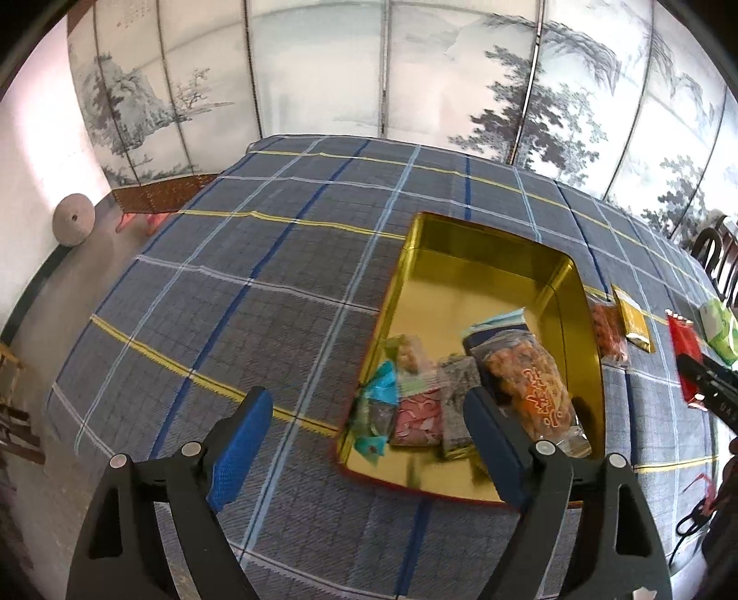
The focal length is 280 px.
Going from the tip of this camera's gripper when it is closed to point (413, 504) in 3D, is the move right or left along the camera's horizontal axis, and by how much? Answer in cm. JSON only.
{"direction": "right", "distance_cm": 3.0}

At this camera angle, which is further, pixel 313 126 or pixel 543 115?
pixel 313 126

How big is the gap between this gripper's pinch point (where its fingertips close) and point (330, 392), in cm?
8.0

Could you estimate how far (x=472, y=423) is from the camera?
0.099 m

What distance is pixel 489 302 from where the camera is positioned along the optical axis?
0.256 meters

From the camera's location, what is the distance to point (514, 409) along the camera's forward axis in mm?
143

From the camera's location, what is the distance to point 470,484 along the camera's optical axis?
160 millimetres

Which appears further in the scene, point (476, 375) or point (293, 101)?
point (293, 101)

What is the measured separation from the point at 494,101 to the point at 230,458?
106.9 cm

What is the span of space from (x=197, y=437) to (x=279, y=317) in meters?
0.125

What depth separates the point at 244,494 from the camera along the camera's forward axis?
15.2cm

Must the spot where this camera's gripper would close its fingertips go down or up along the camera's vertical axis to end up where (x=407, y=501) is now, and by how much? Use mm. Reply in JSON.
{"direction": "down", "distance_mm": 88}

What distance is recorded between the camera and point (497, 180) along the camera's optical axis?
1.412ft

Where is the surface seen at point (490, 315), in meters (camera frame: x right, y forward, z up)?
(0.114, 0.247, -0.002)

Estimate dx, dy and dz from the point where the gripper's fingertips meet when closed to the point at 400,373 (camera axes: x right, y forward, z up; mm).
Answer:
(20, 39, -1)

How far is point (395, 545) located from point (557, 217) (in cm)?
48.3

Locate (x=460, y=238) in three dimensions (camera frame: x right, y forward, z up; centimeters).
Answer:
(9.2, 26.8, 7.5)

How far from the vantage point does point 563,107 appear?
0.597 metres

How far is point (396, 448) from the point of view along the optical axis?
0.177 meters

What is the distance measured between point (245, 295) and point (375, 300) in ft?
0.411

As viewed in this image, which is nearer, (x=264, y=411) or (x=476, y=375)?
(x=264, y=411)

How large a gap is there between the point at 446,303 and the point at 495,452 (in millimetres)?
186

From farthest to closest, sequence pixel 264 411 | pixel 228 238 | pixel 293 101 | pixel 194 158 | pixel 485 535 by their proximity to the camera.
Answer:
pixel 194 158 → pixel 293 101 → pixel 228 238 → pixel 485 535 → pixel 264 411

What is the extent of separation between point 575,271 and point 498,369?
15.5 cm

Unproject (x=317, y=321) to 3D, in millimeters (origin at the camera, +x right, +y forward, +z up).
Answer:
(-43, 240, -7)

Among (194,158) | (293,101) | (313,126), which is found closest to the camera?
(293,101)

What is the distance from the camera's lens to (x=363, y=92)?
0.785m
